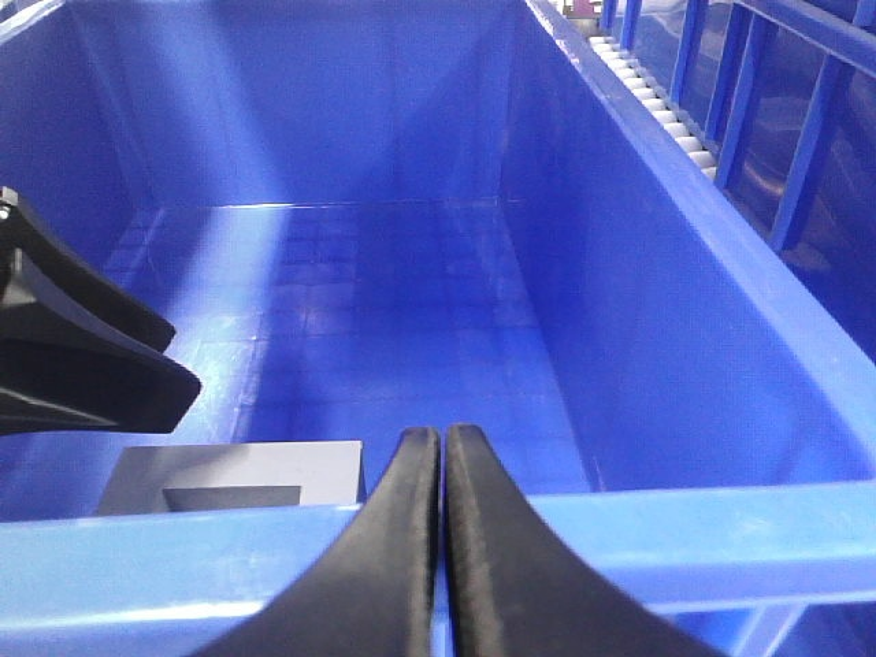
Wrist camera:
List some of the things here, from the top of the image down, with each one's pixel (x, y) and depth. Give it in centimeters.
blue plastic bin: [367, 221], 55.5 cm
gray box: [144, 479], 24.8 cm

